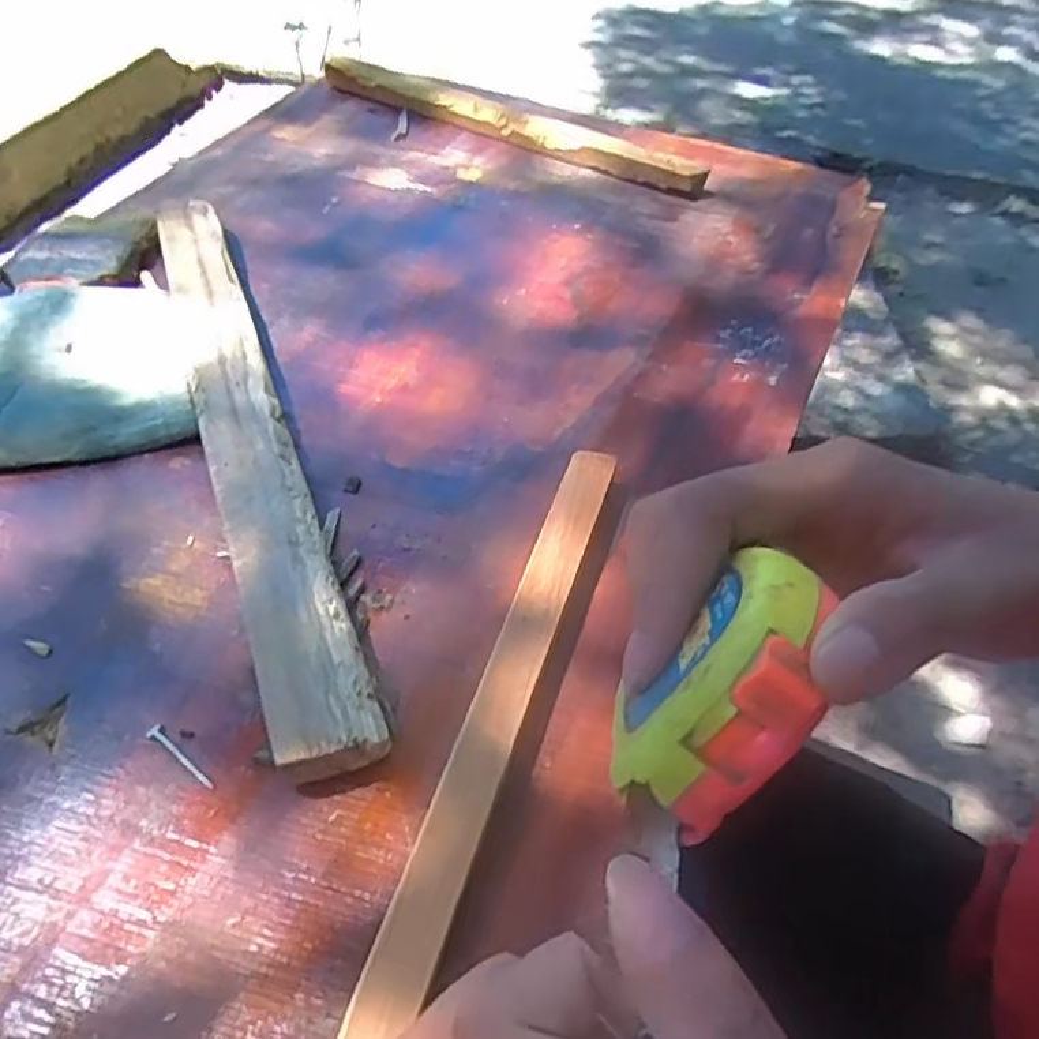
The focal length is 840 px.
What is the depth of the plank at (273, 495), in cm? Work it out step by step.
Edges: (194, 201), (337, 775)
Real size ≈ 24.9 cm
Apparent size = sqrt((337 - 194)^2 + (775 - 201)^2) = 592 px
Depth = focal length * real size / apparent size = 840 * 24.9 / 592 = 35.3 cm
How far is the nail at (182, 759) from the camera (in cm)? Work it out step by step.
Edges: (151, 727), (209, 790)
Real size ≈ 2.8 cm
Apparent size = sqrt((209 - 151)^2 + (790 - 727)^2) = 86 px
Depth = focal length * real size / apparent size = 840 * 2.8 / 86 = 27.3 cm
